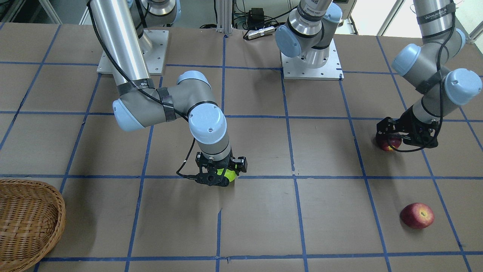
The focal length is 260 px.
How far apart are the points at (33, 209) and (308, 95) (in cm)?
98.7
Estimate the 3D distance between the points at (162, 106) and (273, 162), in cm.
44.2
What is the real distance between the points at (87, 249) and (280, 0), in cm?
242.9
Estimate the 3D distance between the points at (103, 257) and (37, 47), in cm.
93.4
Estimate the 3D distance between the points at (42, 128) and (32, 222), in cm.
33.4
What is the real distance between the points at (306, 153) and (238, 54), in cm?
53.3
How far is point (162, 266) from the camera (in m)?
0.72
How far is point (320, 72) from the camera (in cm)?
109.1
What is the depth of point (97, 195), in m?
0.80
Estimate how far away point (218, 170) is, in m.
0.67
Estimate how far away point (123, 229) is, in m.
0.76
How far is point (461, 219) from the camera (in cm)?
82.3
